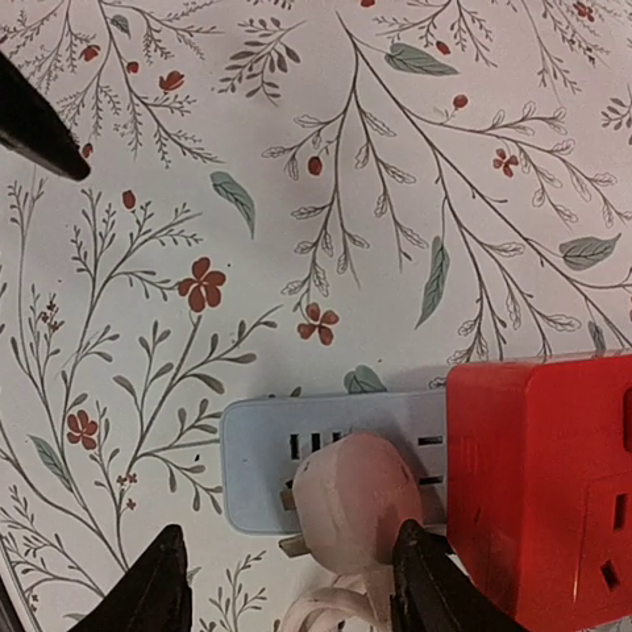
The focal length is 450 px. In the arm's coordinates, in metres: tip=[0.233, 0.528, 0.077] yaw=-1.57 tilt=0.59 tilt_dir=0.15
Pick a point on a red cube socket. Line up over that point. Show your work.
Red cube socket: pixel (576, 490)
Going straight down, the gripper lands at: (292, 531)
Offset right in the picture: about 0.056 m
Offset up in the picture: about 0.015 m
Picture right, in the arm's axes = (cos(yaw), sin(yaw)) = (cos(-1.57), sin(-1.57)) = (0.001, -1.000)
Picture up, in the arm's axes = (-sin(yaw), cos(yaw)) = (1.000, 0.001)
Move = offset right * picture right + offset up * picture up = 0.056 * (0.001, -1.000) + 0.015 * (1.000, 0.001) = (0.015, -0.056) m
Goal = tip + move = (0.233, 0.528) + (0.015, -0.056) = (0.248, 0.472) m
Length of the move = sqrt(0.015^2 + (-0.056)^2) = 0.058 m
Already lined up (within 0.02 m)? 0.058 >= 0.02, so no
